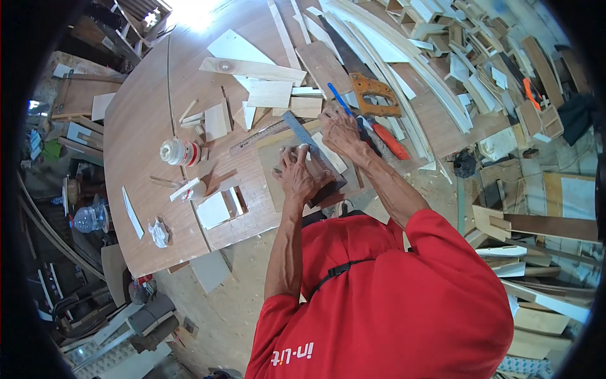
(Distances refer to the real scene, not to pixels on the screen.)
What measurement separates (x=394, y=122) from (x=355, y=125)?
14.3cm

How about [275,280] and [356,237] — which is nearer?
[275,280]

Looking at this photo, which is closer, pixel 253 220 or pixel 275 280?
pixel 275 280

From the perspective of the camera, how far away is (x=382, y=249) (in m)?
0.400

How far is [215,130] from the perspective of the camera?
54.7cm

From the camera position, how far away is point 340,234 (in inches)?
18.86

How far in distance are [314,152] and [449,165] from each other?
4.015ft

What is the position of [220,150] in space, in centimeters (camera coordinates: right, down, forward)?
(-29.4, -14.4, 55.6)

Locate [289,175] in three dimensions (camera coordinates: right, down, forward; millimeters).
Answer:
(-56, -47, 450)

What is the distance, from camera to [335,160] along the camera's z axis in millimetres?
495

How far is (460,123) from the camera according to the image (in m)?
0.443

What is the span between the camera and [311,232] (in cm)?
60.0

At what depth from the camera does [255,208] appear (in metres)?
0.554

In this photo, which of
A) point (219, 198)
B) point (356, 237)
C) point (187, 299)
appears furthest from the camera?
point (187, 299)

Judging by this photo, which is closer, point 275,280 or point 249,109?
point 275,280

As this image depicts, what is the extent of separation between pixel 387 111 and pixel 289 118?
26.2 centimetres

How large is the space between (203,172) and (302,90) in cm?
40.5

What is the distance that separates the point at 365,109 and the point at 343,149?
14.6cm

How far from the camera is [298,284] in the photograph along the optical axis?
1.210 feet

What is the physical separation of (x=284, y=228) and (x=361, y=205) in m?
0.971

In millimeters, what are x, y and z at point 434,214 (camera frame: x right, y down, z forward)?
(211, 33, 292)

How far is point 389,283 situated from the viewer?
0.235 m

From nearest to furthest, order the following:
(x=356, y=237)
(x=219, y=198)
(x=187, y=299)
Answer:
(x=356, y=237) → (x=219, y=198) → (x=187, y=299)
